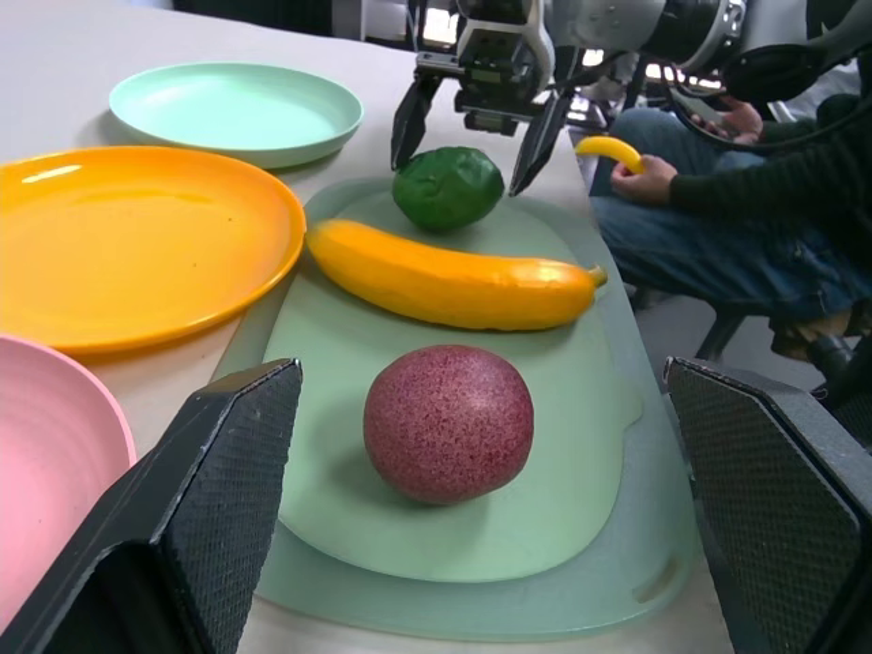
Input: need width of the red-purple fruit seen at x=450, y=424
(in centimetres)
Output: My estimate is 5.9 cm.
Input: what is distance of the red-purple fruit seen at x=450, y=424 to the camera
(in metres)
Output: Roughly 0.175 m from the viewpoint.
